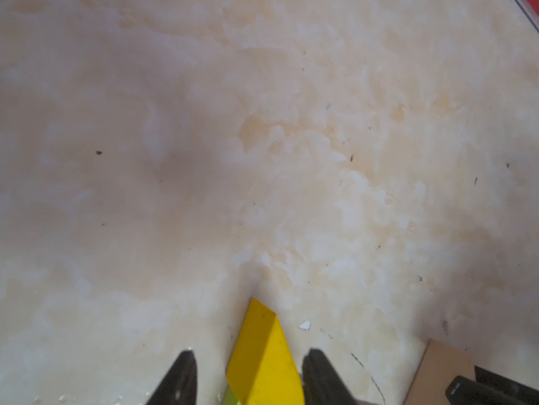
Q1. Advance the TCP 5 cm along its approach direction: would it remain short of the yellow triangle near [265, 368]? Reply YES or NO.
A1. NO.

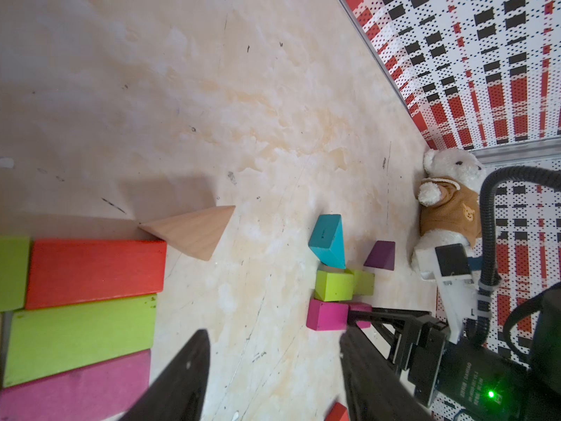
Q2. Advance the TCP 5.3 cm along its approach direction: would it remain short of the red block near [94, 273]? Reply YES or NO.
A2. NO.

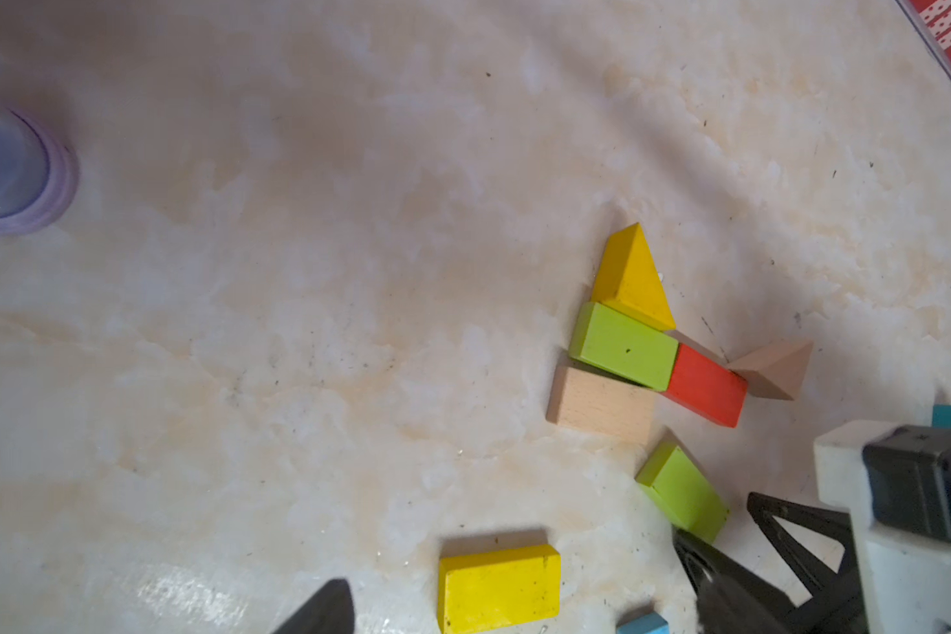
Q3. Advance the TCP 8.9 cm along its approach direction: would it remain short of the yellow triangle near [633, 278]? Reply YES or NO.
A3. YES.

